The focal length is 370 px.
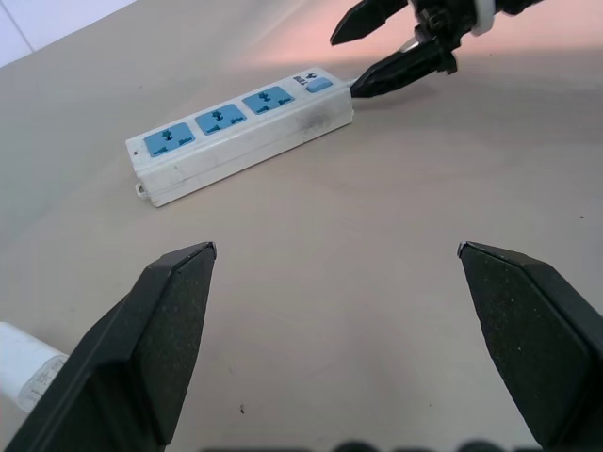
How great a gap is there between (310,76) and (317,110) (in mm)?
41

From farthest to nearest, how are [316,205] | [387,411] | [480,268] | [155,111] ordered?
[155,111] → [316,205] → [387,411] → [480,268]

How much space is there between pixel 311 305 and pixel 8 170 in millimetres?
295

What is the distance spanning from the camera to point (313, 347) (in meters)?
0.17

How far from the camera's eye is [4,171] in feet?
1.01

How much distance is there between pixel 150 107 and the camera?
0.35 meters

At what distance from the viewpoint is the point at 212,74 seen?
1.263 feet

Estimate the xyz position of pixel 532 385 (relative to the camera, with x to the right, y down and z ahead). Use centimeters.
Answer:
(4.5, 3.1, 7.2)

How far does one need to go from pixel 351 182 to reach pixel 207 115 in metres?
0.12

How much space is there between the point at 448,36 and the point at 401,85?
45 millimetres

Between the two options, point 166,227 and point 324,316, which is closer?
point 324,316

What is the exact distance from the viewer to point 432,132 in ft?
0.88

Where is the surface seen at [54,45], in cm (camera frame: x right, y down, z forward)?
(-36.2, -26.8, 53.7)

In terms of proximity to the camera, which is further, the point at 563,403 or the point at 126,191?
the point at 126,191

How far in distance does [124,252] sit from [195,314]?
0.535 ft

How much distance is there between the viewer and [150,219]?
0.803 ft

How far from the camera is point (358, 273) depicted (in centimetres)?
19.3

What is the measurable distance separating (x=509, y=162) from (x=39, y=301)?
11.58 inches

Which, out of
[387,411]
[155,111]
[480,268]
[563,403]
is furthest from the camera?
[155,111]

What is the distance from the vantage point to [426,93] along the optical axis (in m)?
0.30

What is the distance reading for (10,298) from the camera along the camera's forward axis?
0.688ft

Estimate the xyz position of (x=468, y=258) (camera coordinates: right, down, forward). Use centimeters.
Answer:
(4.5, 0.8, 9.9)
